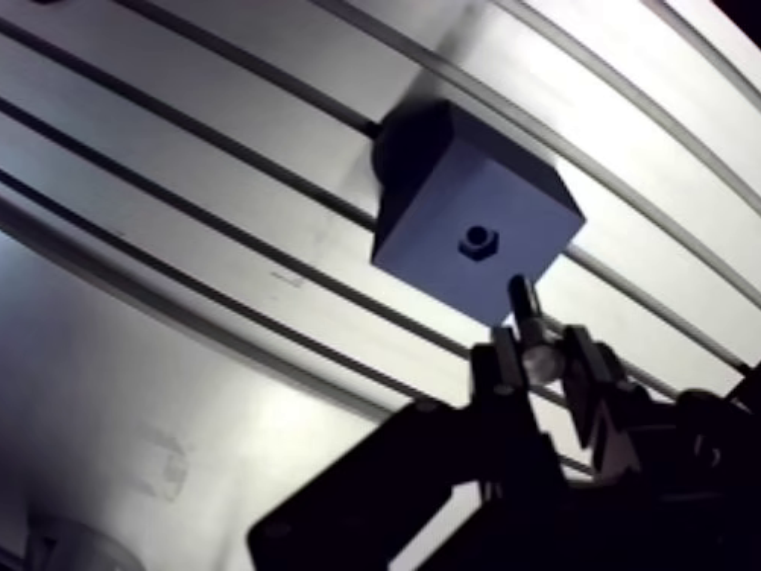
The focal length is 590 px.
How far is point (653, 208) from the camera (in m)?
0.346
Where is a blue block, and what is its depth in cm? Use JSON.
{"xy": [480, 222], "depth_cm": 26.5}
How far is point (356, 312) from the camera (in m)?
0.375
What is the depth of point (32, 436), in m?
0.426
